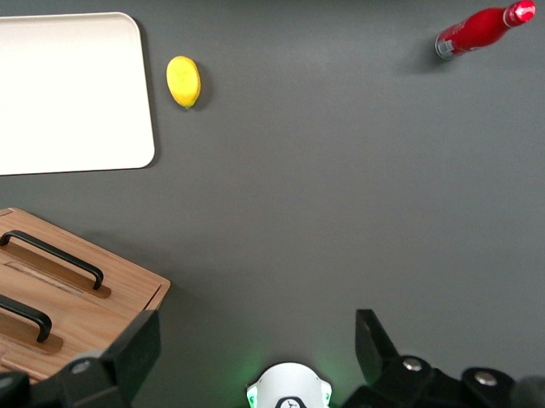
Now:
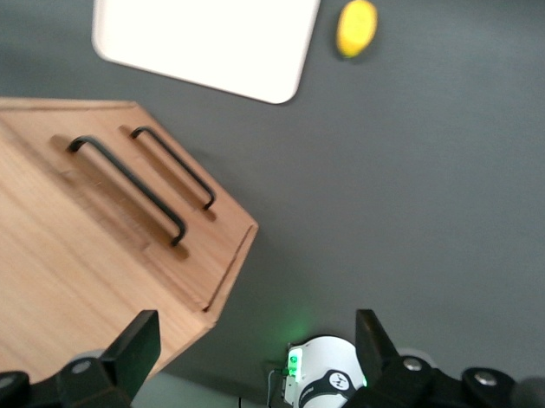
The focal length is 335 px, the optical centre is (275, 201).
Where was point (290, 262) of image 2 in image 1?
[214, 307]
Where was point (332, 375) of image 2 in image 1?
[283, 403]
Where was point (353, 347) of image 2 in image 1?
[306, 368]
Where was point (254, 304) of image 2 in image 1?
[197, 359]
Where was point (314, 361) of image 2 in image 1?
[267, 395]
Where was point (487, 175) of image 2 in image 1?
[356, 168]
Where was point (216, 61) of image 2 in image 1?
[75, 147]
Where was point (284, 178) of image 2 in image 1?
[177, 230]
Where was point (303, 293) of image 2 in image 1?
[238, 332]
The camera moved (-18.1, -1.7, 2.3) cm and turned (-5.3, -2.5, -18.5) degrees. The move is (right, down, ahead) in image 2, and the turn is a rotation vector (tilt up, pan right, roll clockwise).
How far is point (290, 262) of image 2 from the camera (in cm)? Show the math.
Match in image 1: (214, 307)
Lens distortion: small
With the camera's turn undone = (214, 307) rotated by (5.3, 2.5, 18.5) degrees = (205, 252)
Shift in x = 205 - 290 = -85 px
Pixels from centre = 205 - 275 = -70 px
Depth = (focal length * move right - pixels from centre * move ahead) / shift = (335 * (-18.1) - (-70) * 2.3) / (-85) = (-6063.5 - (-161)) / (-85) = -5902.5 / (-85) = 69.4 cm
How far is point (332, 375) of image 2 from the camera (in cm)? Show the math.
Match in image 1: (283, 403)
Lens distortion: small
With the camera's turn undone = (283, 403) rotated by (5.3, 2.5, 18.5) degrees = (240, 358)
Shift in x = 240 - 332 = -92 px
Pixels from centre = 240 - 275 = -35 px
Depth = (focal length * move right - pixels from centre * move ahead) / shift = (335 * (-18.1) - (-35) * 2.3) / (-92) = (-6063.5 - (-80.5)) / (-92) = -5983 / (-92) = 65.0 cm
